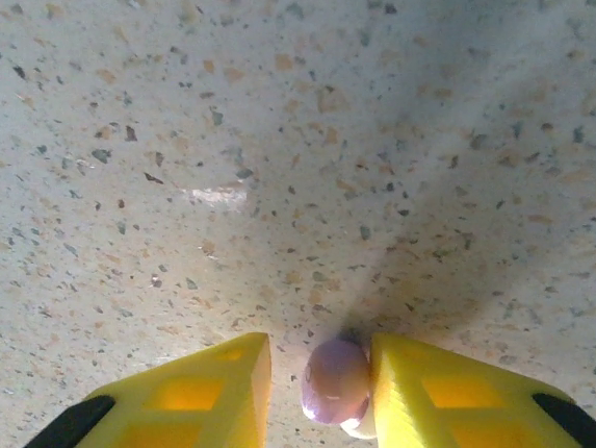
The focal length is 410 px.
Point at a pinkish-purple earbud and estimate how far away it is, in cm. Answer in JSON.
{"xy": [333, 380], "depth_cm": 8.7}
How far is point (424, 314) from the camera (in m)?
0.088
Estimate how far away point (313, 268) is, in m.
0.088
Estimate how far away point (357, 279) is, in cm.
8.7
